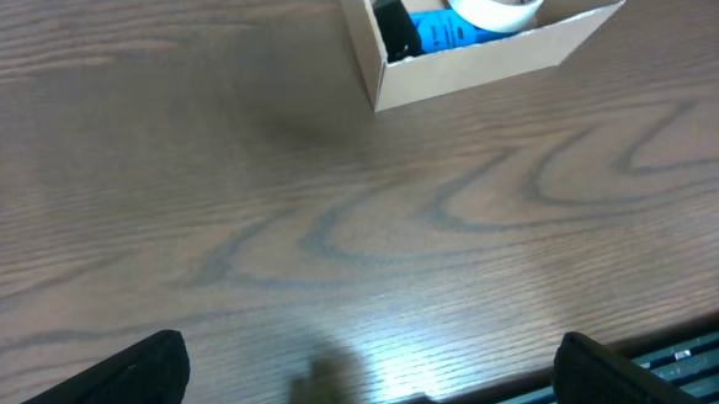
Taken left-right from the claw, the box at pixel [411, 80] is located 3 cm right.
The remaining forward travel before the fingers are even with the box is 26 cm.
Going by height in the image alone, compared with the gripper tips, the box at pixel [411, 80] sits higher.
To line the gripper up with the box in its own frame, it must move 3 cm up.
